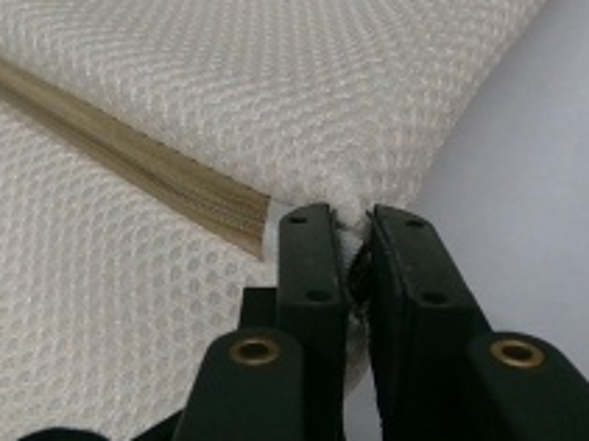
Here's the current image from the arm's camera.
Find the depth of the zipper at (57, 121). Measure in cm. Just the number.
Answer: 16.8
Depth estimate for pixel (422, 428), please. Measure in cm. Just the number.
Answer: 7.6
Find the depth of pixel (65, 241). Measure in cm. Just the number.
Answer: 14.0
